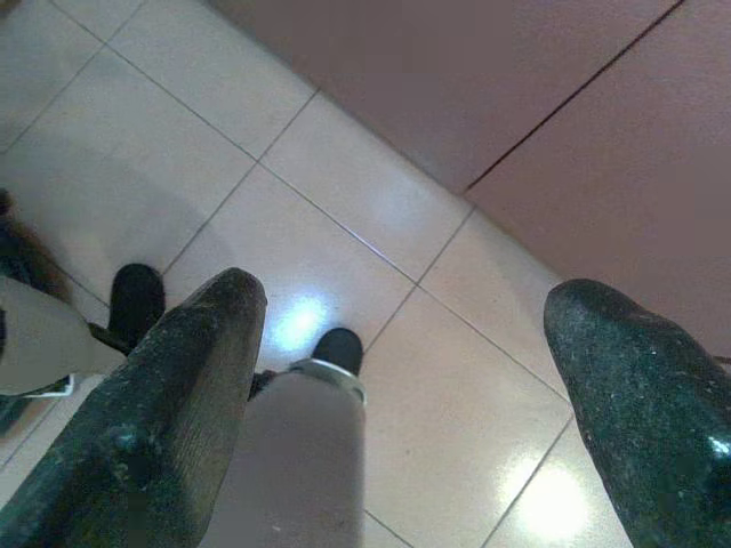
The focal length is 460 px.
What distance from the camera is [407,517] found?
0.651 meters

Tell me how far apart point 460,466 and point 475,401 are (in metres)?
0.094

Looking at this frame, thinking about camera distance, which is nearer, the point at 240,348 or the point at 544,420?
the point at 240,348

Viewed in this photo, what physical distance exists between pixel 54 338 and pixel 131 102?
42.6 centimetres

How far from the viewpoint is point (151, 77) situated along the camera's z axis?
692mm

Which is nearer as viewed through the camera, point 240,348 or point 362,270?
point 240,348

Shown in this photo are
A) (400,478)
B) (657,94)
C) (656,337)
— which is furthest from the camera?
(400,478)

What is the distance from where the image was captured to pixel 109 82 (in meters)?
0.689

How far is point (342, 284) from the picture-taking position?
674mm

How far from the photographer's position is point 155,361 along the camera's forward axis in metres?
0.063

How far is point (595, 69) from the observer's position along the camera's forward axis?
0.319 m

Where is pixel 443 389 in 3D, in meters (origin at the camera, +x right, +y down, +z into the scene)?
(0.111, 0.177, 0.666)

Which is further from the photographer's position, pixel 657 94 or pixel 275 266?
pixel 275 266

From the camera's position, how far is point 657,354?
2.64 inches

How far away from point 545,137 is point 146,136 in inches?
22.26

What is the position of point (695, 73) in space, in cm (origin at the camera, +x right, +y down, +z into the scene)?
(19.7, -11.6, 27.6)

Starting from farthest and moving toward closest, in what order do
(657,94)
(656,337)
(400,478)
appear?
1. (400,478)
2. (657,94)
3. (656,337)

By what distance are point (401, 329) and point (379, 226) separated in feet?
0.507

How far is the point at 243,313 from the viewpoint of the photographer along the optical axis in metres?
0.085

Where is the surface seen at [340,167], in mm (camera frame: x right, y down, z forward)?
(-39, -150, 687)

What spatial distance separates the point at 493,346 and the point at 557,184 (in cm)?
29.8

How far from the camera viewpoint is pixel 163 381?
0.199 feet

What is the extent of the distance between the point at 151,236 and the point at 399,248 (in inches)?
14.36
